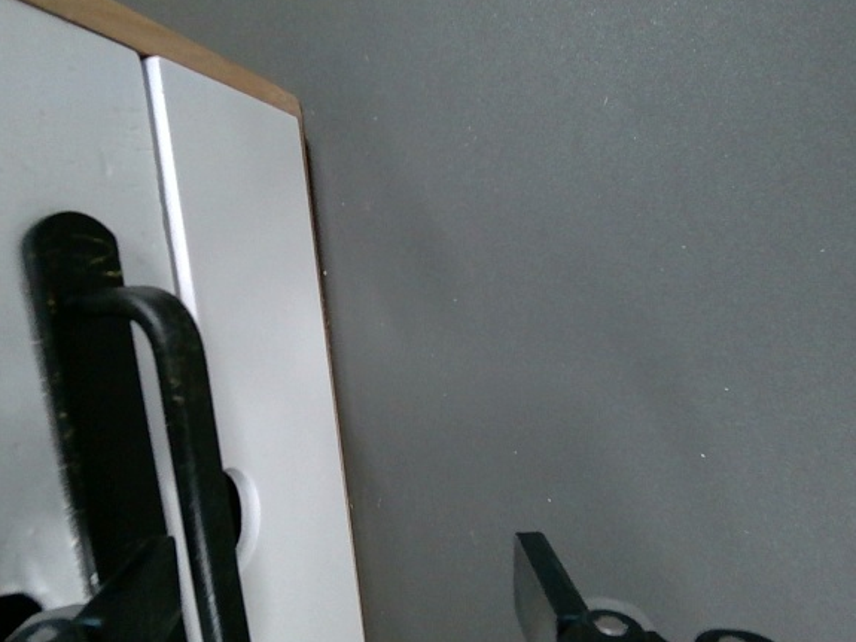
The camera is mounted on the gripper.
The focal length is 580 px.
* **the black handle at [186, 437] distance from fingertips:** 6.0 cm
* **the drawer at [253, 362] left or right of hand:** left
* **the drawer at [253, 362] forward distance from tips along the tool axis:** 7.3 cm
